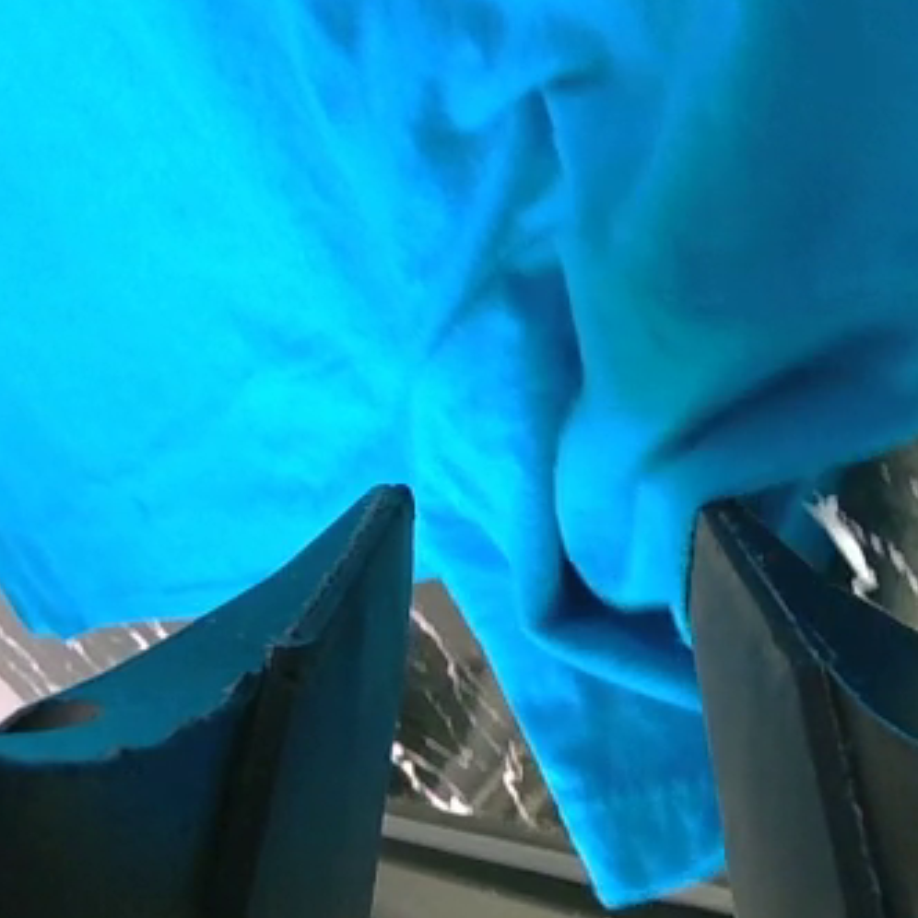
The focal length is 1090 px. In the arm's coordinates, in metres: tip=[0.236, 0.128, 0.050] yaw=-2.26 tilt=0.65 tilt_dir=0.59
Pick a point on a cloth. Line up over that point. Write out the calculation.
Cloth: pixel (230, 114)
Where the gripper would land: (600, 459)
Gap right in the image: about -0.099 m
Gap up in the image: about 0.018 m
Image right, in the arm's axes = (cos(yaw), sin(yaw)) = (cos(-2.26), sin(-2.26)) = (-0.636, -0.772)
Image up, in the arm's axes = (-sin(yaw), cos(yaw)) = (0.772, -0.636)
Move = gap right * image right + gap up * image up = -0.099 * (-0.636, -0.772) + 0.018 * (0.772, -0.636) = (0.077, 0.065) m
Goal = tip + move = (0.236, 0.128) + (0.077, 0.065) = (0.313, 0.193) m
Distance to move = sqrt(0.077^2 + 0.065^2) = 0.101 m
Already lined up (within 0.02 m)? 0.101 >= 0.02, so no
